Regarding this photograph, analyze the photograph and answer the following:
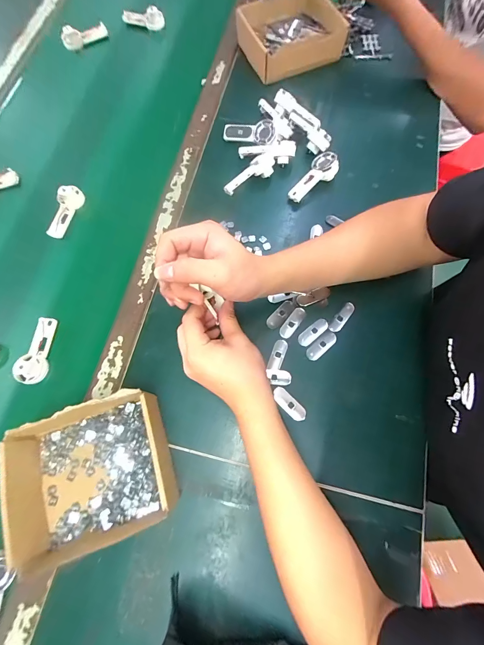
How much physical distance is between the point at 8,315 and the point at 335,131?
26.67 inches

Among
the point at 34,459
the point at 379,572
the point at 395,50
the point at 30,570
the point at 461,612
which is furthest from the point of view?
the point at 395,50

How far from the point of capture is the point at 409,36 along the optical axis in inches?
19.85

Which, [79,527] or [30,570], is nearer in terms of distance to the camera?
[30,570]

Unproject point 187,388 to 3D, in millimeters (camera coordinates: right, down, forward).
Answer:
(-73, 89, 389)

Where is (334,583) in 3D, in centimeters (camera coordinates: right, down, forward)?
(8.1, 22.9, 25.3)

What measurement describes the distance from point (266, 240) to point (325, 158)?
0.524 feet

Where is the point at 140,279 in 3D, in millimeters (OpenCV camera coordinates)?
(-155, -66, 439)

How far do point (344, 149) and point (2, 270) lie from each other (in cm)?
64.6

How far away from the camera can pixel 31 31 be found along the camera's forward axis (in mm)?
626

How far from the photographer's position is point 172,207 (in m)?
0.474

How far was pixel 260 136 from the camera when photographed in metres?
0.482

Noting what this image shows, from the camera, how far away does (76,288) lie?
1.897ft

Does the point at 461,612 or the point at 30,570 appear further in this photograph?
the point at 30,570

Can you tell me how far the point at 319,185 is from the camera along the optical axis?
18.72 inches

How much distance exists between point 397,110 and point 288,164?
24.8 cm

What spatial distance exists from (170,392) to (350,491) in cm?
25.5

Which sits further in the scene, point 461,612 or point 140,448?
point 140,448

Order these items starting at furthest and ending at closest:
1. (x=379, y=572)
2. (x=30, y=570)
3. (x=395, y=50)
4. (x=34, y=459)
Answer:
(x=395, y=50) > (x=34, y=459) > (x=379, y=572) > (x=30, y=570)

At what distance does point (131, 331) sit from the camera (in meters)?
0.417

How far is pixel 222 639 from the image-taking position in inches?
11.74

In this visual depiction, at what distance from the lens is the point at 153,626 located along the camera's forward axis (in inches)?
12.33

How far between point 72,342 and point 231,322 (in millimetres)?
394
